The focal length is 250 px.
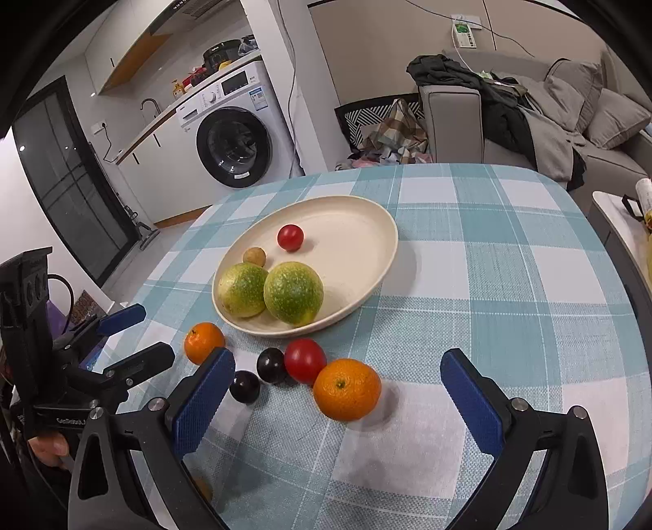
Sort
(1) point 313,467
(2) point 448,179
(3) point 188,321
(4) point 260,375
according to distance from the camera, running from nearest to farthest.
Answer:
1. (1) point 313,467
2. (4) point 260,375
3. (3) point 188,321
4. (2) point 448,179

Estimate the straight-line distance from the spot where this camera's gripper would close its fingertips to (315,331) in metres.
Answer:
0.080

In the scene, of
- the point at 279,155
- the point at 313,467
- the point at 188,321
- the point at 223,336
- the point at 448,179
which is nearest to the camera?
the point at 313,467

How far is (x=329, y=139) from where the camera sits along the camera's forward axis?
3.991 feet

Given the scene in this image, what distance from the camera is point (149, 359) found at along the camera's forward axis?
0.115 m

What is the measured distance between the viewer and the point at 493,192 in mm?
275

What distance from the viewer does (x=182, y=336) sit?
9.73 inches

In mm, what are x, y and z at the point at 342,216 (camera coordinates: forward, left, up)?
(302, -7, 80)

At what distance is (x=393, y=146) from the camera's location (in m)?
1.296

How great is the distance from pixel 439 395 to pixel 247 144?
1483 mm

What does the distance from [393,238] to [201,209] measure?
1849mm

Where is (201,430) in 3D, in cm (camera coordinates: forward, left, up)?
(6.7, 4.8, -5.3)

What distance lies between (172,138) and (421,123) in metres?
1.608

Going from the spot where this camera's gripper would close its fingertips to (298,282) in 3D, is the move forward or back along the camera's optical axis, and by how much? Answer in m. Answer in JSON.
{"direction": "forward", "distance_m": 0.056}

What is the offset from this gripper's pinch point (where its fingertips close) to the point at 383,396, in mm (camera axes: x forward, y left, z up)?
(25, -31, -42)

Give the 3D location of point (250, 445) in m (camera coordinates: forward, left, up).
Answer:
(0.148, 0.064, -0.122)

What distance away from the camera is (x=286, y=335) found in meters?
0.184

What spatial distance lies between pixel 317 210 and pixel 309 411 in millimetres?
244

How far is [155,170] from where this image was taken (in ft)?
4.674

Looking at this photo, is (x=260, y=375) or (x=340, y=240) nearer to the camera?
(x=260, y=375)

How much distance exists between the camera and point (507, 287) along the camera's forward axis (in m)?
0.180

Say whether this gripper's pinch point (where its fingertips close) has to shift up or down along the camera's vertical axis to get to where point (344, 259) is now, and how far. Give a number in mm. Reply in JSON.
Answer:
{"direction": "up", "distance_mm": 58}

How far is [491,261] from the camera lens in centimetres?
20.4

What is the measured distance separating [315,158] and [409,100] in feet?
2.406

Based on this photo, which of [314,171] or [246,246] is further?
[314,171]

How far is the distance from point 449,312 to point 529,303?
76mm

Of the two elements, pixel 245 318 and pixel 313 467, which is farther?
pixel 245 318
